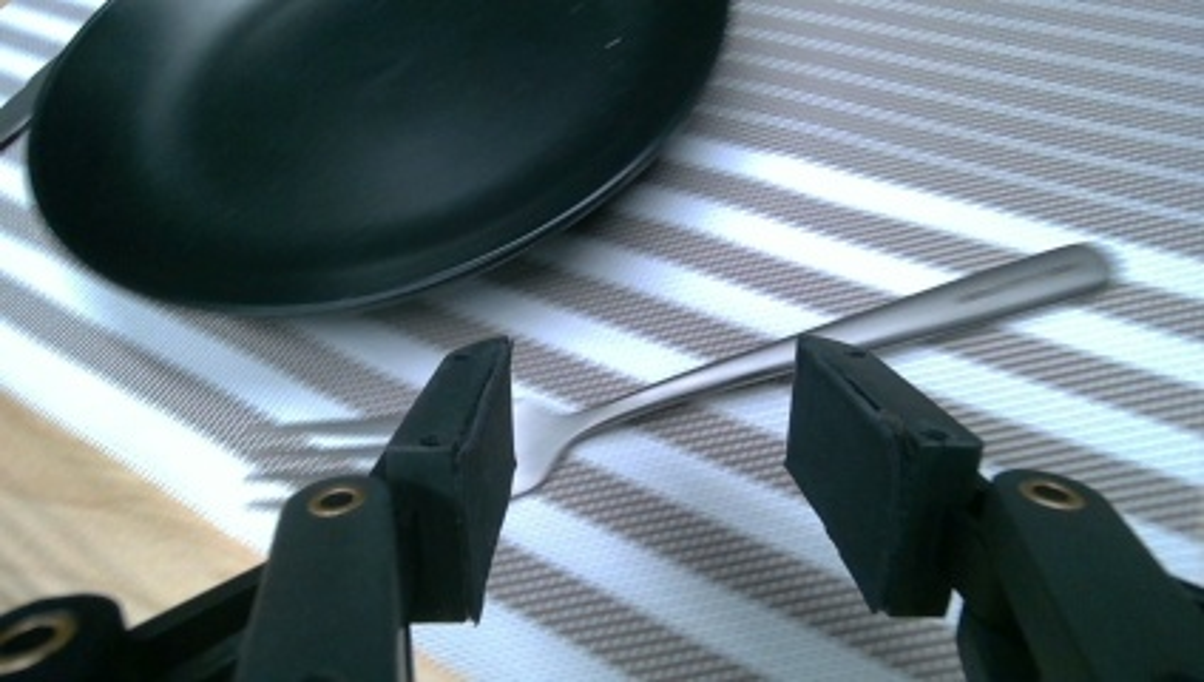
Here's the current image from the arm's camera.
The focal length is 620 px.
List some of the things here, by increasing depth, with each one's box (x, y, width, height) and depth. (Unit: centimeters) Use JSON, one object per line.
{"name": "silver fork", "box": [270, 244, 840, 253], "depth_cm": 14.0}
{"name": "striped placemat", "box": [0, 0, 1204, 679], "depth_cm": 16.8}
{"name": "black plate", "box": [28, 0, 699, 313], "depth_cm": 19.0}

